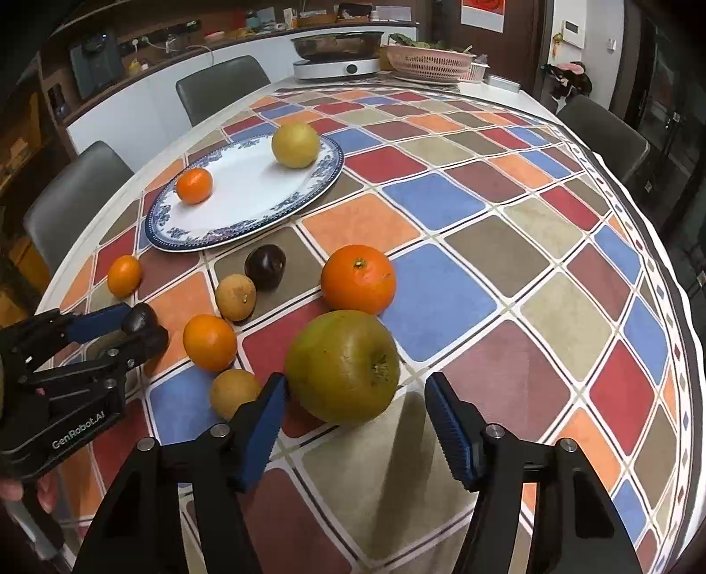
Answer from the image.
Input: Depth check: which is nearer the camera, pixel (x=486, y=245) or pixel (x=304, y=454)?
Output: pixel (x=304, y=454)
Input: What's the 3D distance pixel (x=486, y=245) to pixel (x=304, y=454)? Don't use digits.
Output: eighteen centimetres
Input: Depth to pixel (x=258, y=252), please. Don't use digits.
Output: sixteen centimetres
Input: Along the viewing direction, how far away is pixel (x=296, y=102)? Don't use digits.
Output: forty-three centimetres
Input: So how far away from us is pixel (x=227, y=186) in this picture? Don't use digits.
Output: twenty-four centimetres
